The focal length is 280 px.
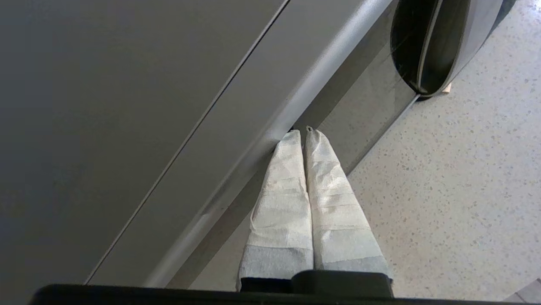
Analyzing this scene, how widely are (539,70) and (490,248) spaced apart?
197mm

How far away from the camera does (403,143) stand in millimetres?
331

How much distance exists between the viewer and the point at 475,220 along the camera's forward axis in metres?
0.298

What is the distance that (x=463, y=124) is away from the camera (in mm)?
307

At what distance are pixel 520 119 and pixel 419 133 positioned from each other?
98 mm

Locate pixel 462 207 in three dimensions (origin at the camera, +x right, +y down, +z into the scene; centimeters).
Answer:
(21.5, 6.2, 30.5)

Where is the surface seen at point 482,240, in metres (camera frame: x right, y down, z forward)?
(0.230, 0.096, 0.293)

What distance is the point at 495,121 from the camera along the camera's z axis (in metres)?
0.297

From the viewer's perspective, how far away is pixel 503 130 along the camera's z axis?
0.295 meters

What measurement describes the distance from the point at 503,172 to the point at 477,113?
0.069 meters

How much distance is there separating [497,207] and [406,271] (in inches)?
4.77

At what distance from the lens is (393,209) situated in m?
0.335

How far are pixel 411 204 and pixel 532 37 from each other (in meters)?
0.221

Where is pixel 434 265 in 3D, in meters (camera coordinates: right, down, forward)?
(0.186, 0.128, 0.309)

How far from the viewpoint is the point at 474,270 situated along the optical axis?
0.293m

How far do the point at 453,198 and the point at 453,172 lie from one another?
0.099 ft

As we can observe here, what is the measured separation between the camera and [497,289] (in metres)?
0.283

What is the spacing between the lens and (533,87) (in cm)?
28.9
